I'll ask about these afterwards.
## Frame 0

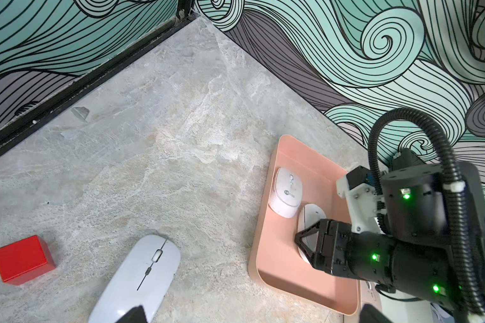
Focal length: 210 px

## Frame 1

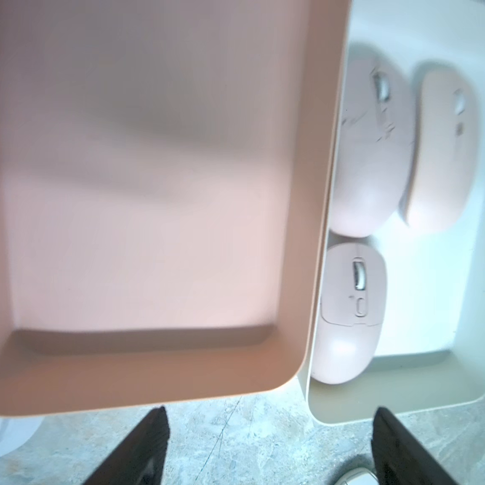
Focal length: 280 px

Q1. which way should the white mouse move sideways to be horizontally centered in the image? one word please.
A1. left

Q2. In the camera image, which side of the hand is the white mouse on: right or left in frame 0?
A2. left

